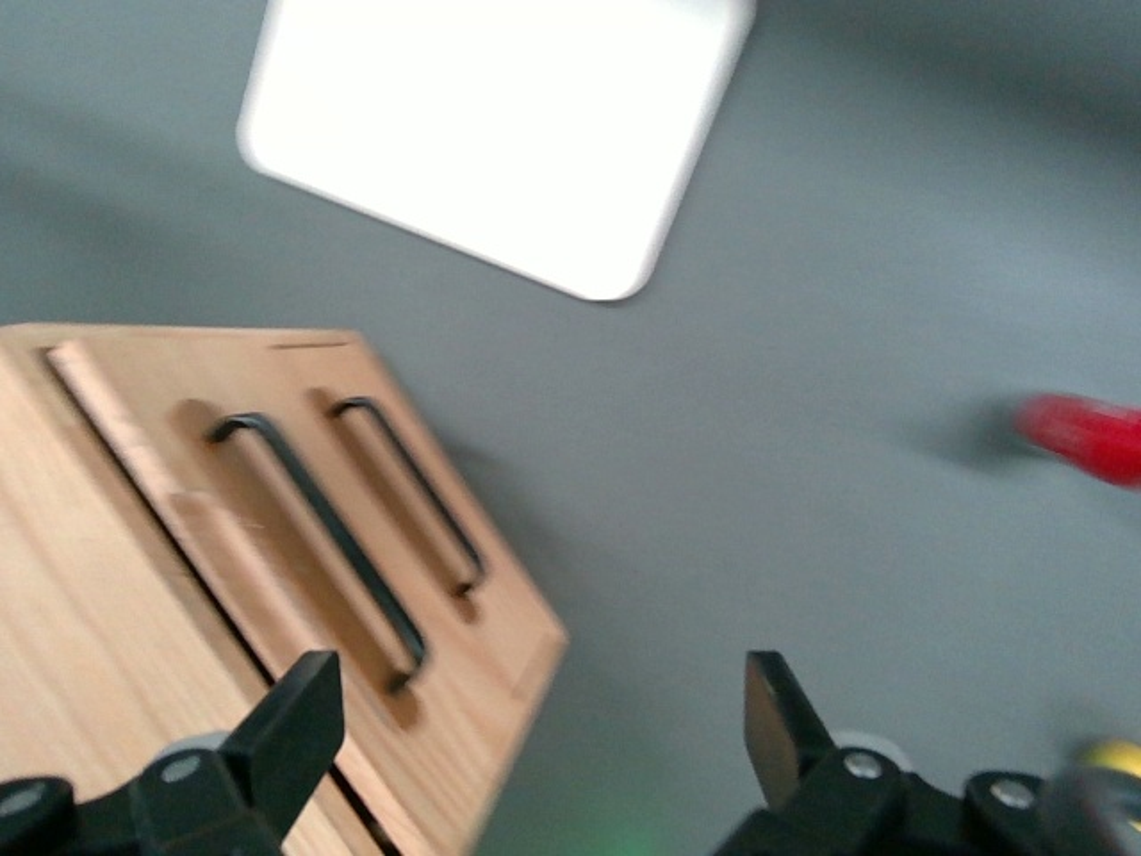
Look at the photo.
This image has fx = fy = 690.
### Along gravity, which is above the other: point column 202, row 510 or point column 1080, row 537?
Point column 202, row 510.

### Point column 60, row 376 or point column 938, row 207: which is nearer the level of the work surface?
Point column 938, row 207.

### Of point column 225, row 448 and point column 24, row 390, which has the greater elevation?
Point column 24, row 390.

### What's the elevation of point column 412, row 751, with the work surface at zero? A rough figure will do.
292 mm.

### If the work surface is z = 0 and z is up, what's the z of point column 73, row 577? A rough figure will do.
337 mm.

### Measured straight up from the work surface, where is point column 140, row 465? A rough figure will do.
320 mm.

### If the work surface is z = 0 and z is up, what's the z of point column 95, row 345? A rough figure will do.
304 mm.

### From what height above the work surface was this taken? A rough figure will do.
587 mm.

